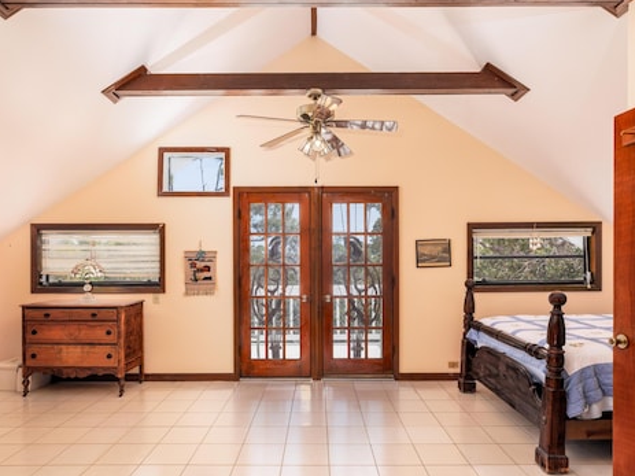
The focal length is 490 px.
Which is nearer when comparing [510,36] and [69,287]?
[510,36]

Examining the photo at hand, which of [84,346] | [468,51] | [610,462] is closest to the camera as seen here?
[610,462]

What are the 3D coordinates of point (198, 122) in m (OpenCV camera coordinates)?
(-1.33, -1.27, 5.58)

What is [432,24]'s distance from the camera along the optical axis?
3.98 m

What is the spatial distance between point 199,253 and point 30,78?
249 cm

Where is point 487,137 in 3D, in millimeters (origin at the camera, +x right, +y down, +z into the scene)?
(1856, -1082, 5370)

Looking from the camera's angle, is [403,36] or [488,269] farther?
[488,269]

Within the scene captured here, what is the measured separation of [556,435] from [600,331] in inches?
48.0

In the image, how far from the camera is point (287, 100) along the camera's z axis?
220 inches

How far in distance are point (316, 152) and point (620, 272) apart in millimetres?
2178

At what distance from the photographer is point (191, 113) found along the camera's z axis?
550 cm

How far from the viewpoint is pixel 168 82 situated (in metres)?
4.21

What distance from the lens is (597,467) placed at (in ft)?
10.1

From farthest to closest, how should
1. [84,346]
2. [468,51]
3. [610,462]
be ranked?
[84,346], [468,51], [610,462]

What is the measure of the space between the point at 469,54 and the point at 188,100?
2.76 m

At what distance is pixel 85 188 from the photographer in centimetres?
555

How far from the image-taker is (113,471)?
3.10 metres

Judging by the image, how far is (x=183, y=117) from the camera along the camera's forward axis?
5.47 meters

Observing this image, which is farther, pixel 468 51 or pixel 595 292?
pixel 595 292

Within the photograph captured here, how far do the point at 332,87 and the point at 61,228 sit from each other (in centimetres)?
341

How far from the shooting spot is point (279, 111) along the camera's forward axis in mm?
5585

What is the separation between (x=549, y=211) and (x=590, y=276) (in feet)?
2.86

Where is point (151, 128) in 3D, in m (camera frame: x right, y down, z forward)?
(-1.72, -1.13, 5.22)
